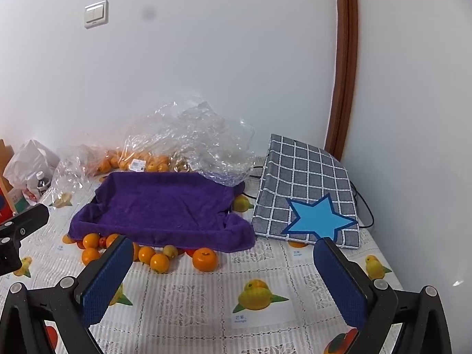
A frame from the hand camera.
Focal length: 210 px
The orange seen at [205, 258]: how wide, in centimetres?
I'd estimate 4.1 centimetres.
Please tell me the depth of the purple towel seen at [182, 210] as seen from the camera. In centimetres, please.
Depth: 46.4 centimetres.
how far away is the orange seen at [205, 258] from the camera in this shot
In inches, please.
It's roughly 12.9 inches from the lens.
